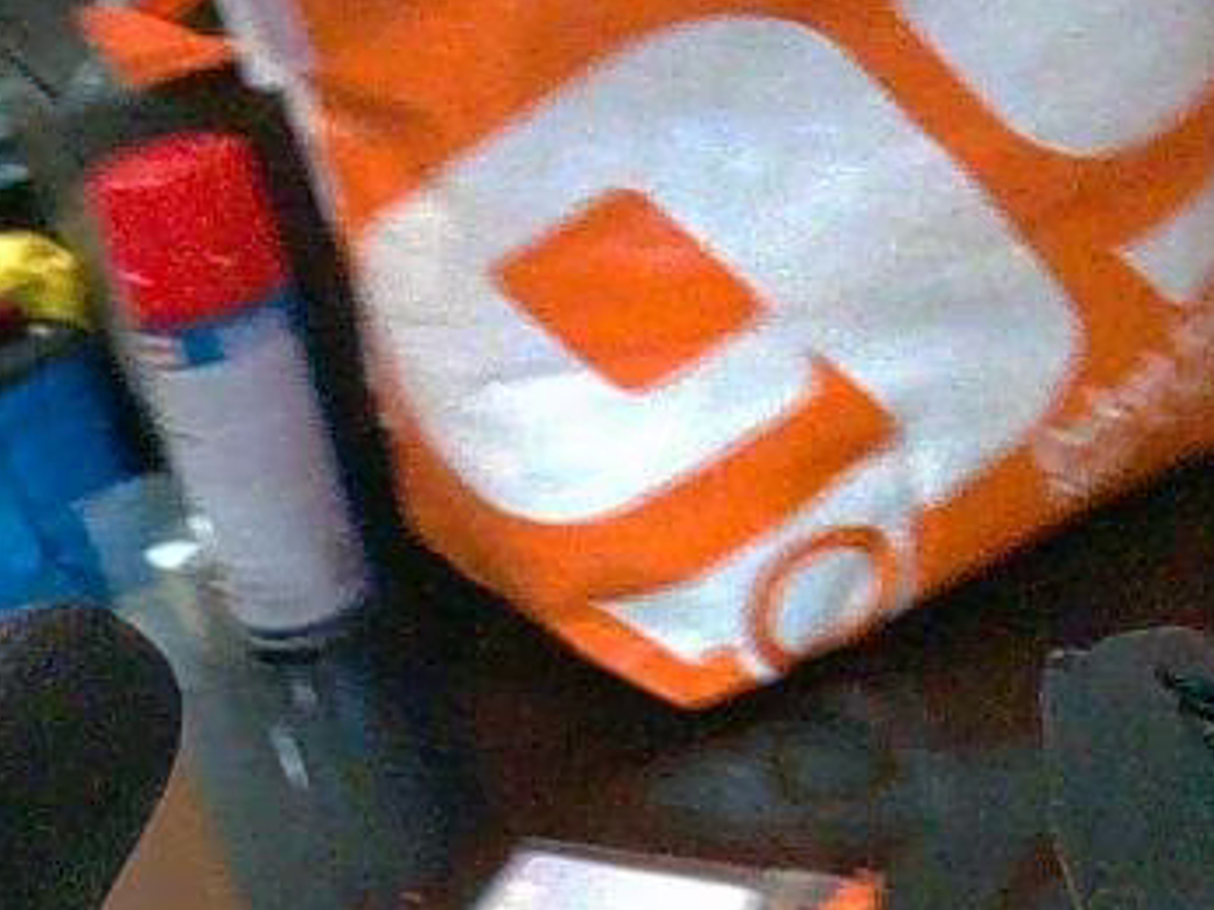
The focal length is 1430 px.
Length of the spray can (longest side)?
A: 41 cm
B: 19 cm
B
I'm curious how wide the spray can is.
A: 6 cm
B: 3 cm
A
the orange bag vs the spray can, which is further away
A: the spray can
B: the orange bag
A
